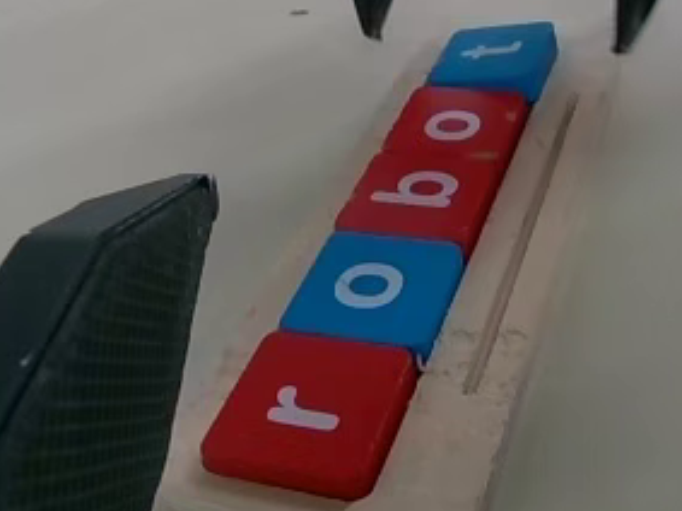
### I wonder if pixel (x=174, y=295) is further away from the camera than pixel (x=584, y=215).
no

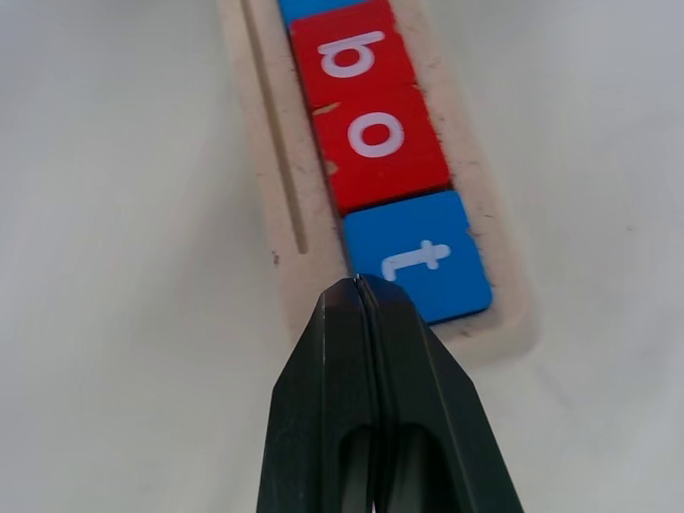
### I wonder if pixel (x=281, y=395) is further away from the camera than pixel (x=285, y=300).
no

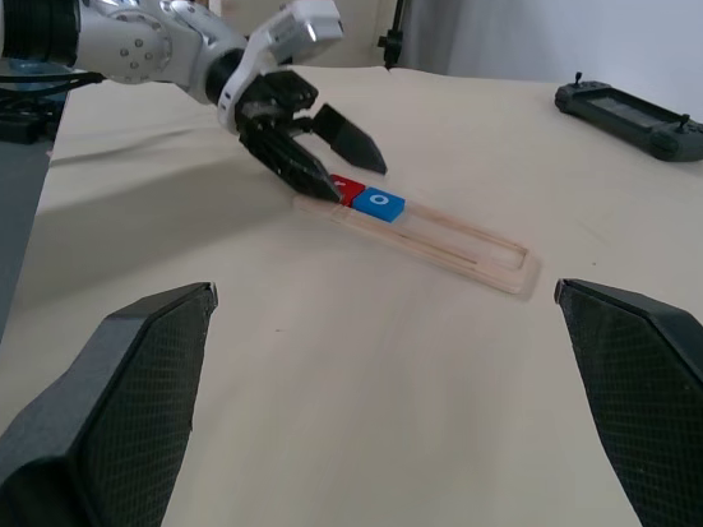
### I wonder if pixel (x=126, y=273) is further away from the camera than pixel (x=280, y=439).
yes

